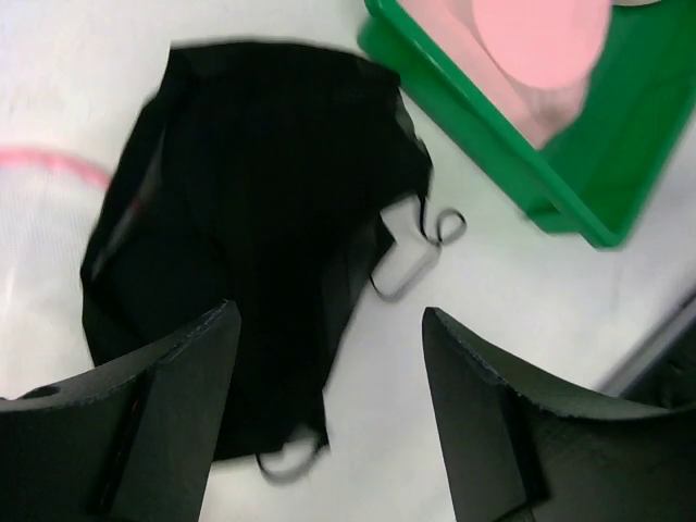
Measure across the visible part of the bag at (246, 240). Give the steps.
Actual size ~ 15.6 cm
Opposite edges: (112, 183), (361, 289)
Apparent size = sqrt((361 - 112)**2 + (289 - 183)**2) = 271 px
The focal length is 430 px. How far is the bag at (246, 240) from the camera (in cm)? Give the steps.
Depth = focal length * actual size / apparent size = 430 * 15.6 / 271 = 24.8 cm
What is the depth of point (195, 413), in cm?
11.0
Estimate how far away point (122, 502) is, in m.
0.08
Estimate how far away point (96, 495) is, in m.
0.07
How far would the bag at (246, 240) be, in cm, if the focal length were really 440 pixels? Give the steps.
Depth = focal length * actual size / apparent size = 440 * 15.6 / 271 = 25.3 cm
